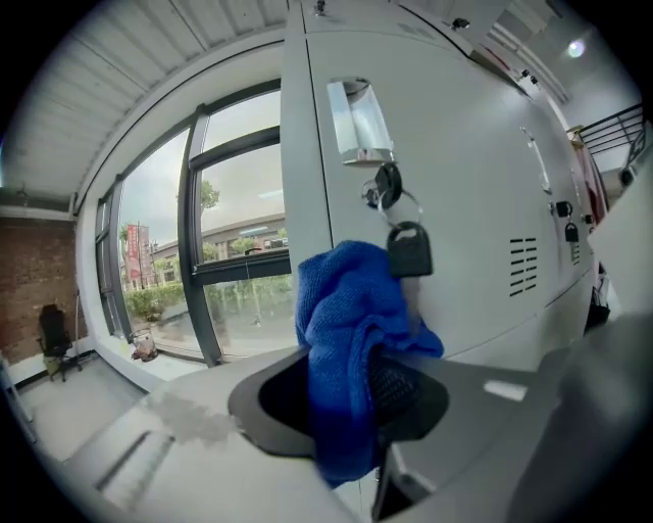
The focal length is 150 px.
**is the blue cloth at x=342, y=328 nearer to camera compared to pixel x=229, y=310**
yes

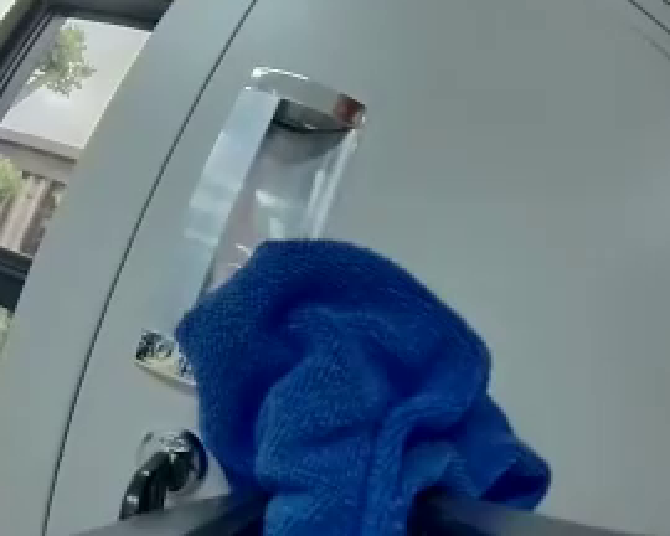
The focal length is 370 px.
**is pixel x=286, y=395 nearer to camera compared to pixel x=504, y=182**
yes

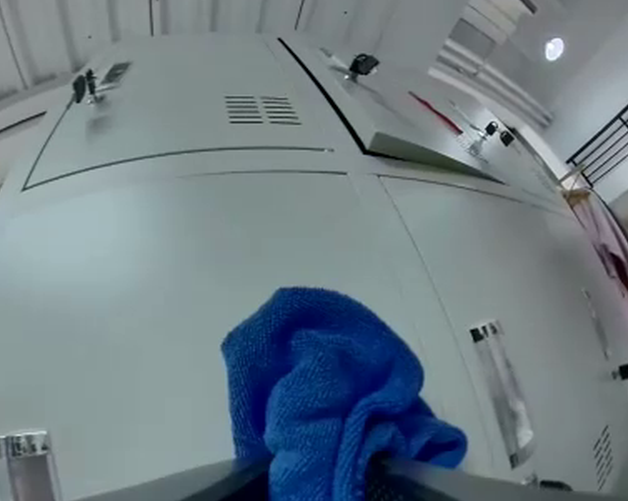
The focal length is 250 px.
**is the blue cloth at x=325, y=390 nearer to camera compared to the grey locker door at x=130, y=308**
yes

